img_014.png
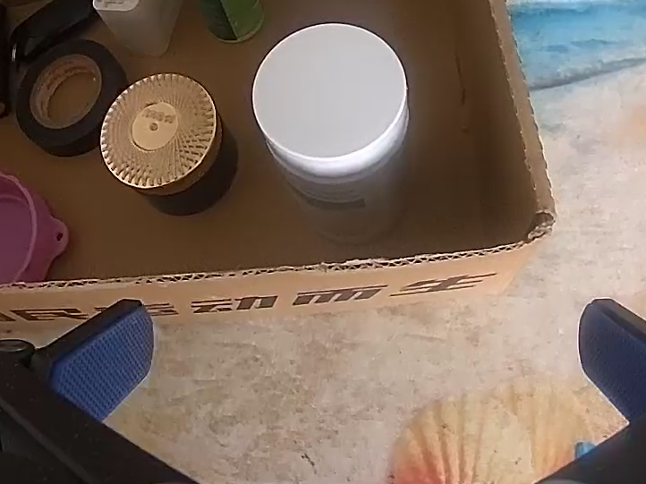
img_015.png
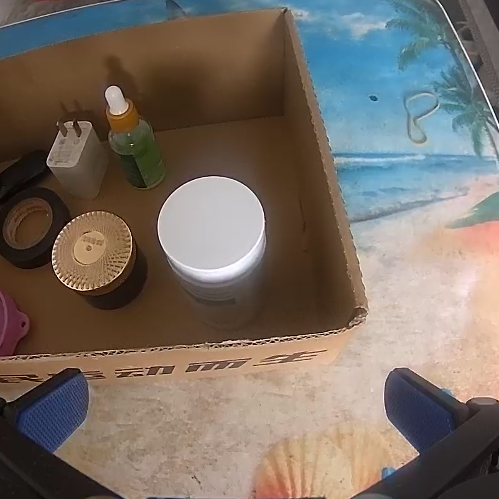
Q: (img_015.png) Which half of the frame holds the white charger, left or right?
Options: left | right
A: left
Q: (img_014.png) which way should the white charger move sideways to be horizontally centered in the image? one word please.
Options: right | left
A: right
